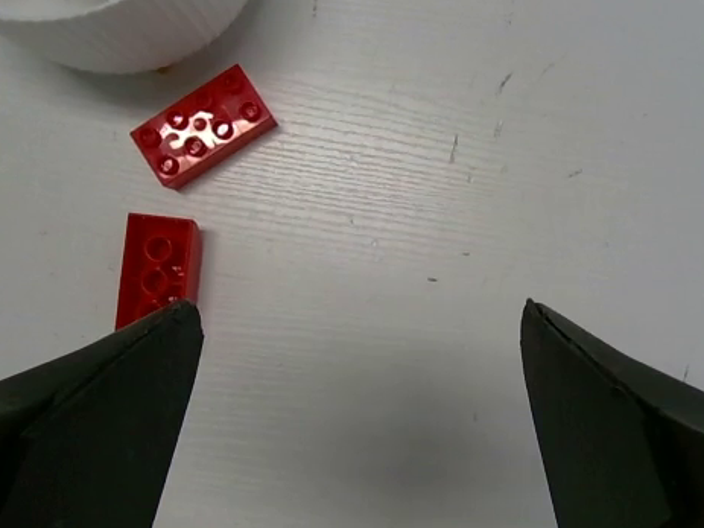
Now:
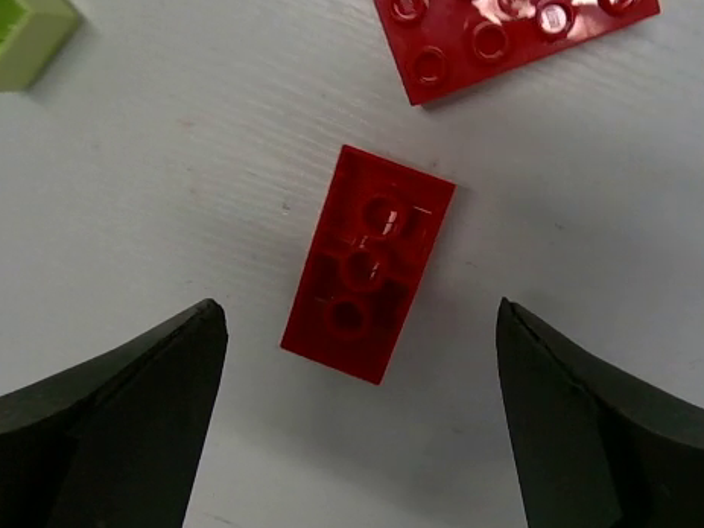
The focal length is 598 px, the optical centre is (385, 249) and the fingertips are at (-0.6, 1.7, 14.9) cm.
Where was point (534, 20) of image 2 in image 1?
[213, 131]
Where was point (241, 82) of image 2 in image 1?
[72, 203]
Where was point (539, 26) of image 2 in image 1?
[216, 134]
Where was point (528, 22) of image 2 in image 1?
[210, 133]
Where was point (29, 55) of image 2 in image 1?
out of view
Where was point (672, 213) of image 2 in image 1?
[327, 218]
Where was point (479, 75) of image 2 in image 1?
[194, 164]
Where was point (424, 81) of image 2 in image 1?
[165, 172]
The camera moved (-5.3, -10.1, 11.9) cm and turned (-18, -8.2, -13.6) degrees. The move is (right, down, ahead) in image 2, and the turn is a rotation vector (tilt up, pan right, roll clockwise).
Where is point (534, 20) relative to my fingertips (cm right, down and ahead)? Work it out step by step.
Same point in image 1: (213, 131)
Lens distortion: small
With the camera's turn undone = (213, 131) rotated by (18, 8.2, 13.6) degrees = (346, -109)
Shift in x = 346 − 534 = -188 px
Pixels from centre = 346 − 385 = -39 px
Depth = (focal length × move right − pixels from centre × move ahead) ÷ shift = (598 × (-5.3) − (-39) × 11.9) ÷ (-188) = (-3169.4 − (-464.1)) ÷ (-188) = -2705.3 ÷ (-188) = 14.4 cm
Right of the camera = (x − centre x) × depth ÷ focal length = (534 − 385) × 14.4 ÷ 598 = 3.6 cm
Down from the camera = (y − centre y) × depth ÷ focal length = (20 − 249) × 14.4 ÷ 598 = -5.5 cm
From the fingertips = (right, down, depth) − fingertips = (3.6, -5.5, 14.4) − (-0.6, 1.7, 14.9) = (4.2, -7.2, -0.5) cm
Between the fingers? no
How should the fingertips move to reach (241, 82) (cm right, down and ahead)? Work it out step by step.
Same point in image 1: (72, 203)
Lens distortion: small
With the camera's turn undone = (72, 203) rotated by (18, 8.2, 13.6) degrees = (193, -54)
Shift in y = -54 − 82 = -136 px
Pixels from centre = -54 − 249 = -303 px
Depth = (focal length × move down − pixels from centre × move ahead) ÷ shift = (598 × (-10.1) − (-303) × 11.9) ÷ (-136) = (-6039.8 − (-3605.7)) ÷ (-136) = -2434.1 ÷ (-136) = 17.9 cm
Right of the camera = (x − centre x) × depth ÷ focal length = (241 − 385) × 17.9 ÷ 598 = -4.3 cm
Down from the camera = (y − centre y) × depth ÷ focal length = (82 − 249) × 17.9 ÷ 598 = -5.0 cm
From the fingertips = (right, down, depth) − fingertips = (-4.3, -5.0, 17.9) − (-0.6, 1.7, 14.9) = (-3.7, -6.7, 3.0) cm
Between the fingers? no
